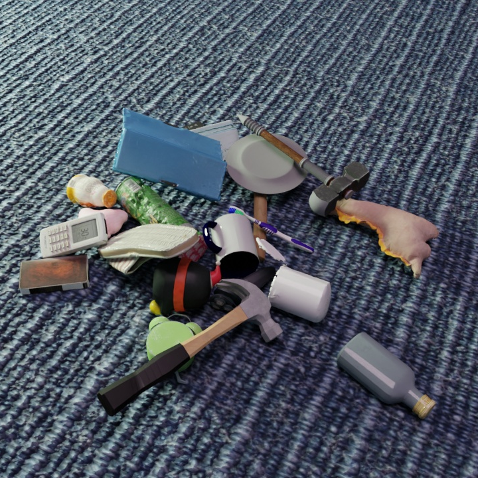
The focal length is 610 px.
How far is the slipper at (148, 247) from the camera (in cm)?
108.6
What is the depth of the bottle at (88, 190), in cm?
123.2
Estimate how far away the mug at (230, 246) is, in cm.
114.1
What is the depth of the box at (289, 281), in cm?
108.7
